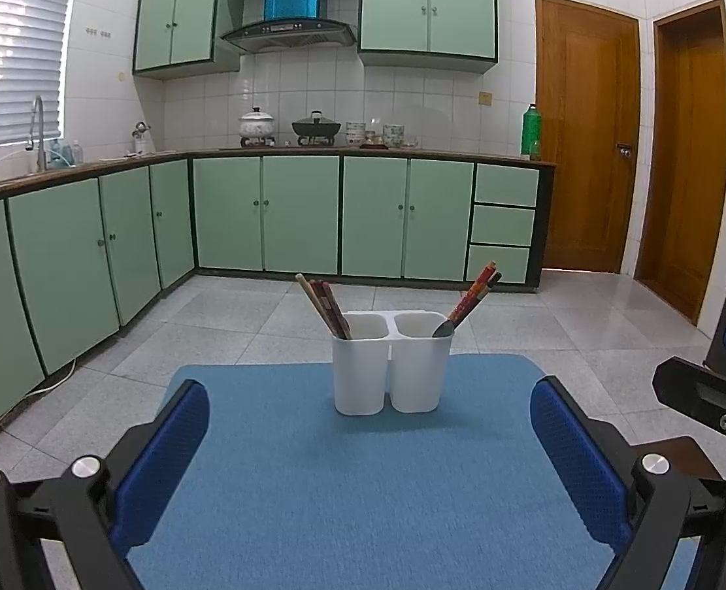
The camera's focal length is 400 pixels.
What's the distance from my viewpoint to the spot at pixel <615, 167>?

239cm

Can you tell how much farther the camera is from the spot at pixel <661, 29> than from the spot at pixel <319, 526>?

144cm

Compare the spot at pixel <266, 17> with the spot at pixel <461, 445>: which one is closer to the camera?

The spot at pixel <461, 445>

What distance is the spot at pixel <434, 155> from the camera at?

202cm

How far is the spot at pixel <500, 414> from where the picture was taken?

51cm

